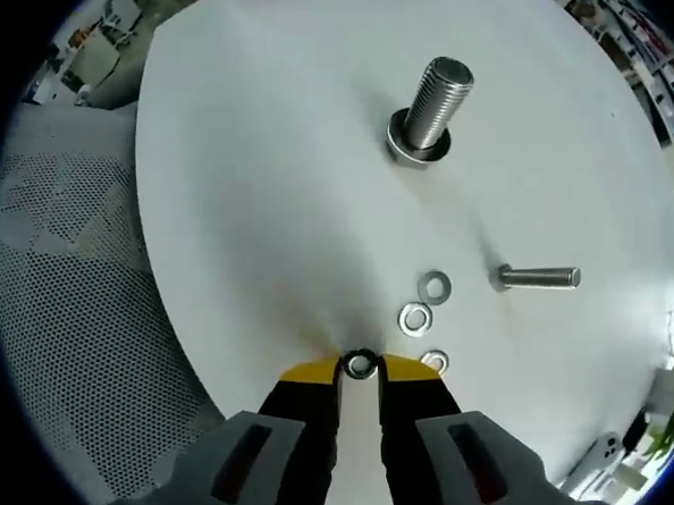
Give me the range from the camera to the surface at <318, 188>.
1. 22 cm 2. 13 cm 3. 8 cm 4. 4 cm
2. 13 cm

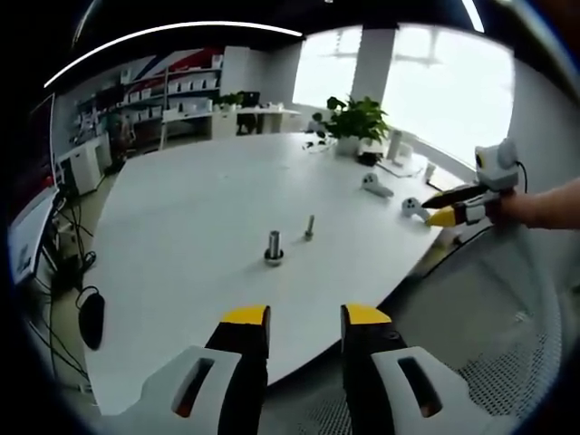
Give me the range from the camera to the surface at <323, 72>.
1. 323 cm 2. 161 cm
1. 323 cm

